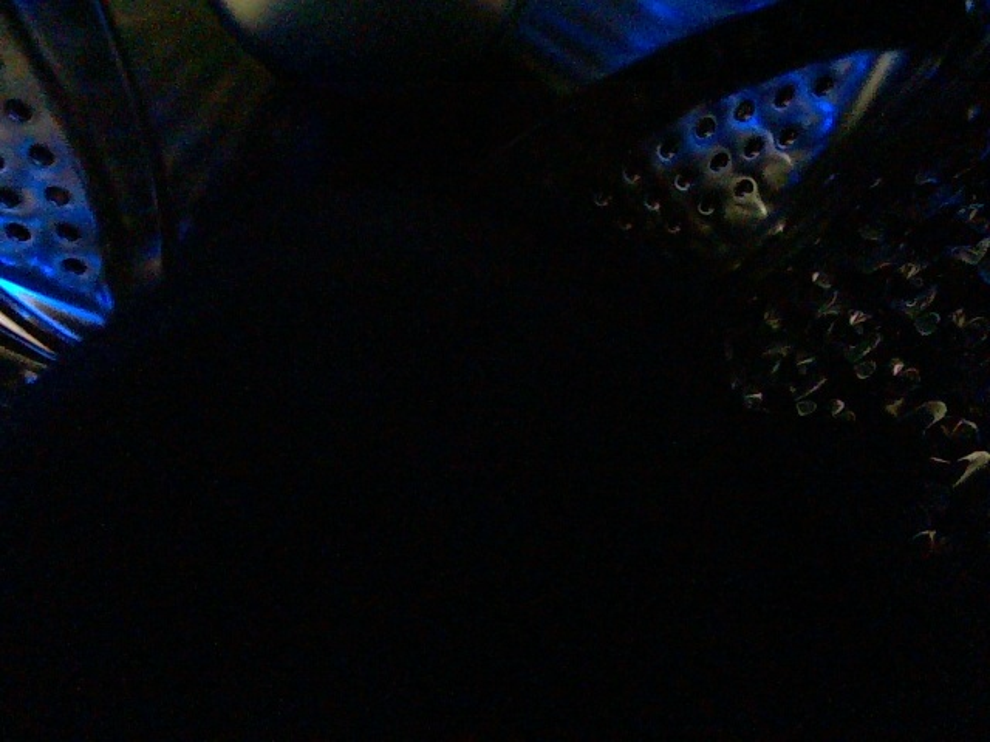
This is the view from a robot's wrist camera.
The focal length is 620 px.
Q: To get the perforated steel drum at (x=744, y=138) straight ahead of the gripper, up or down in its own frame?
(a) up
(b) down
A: (a)
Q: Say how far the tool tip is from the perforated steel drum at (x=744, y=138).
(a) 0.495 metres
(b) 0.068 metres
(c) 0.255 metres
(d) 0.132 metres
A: (c)
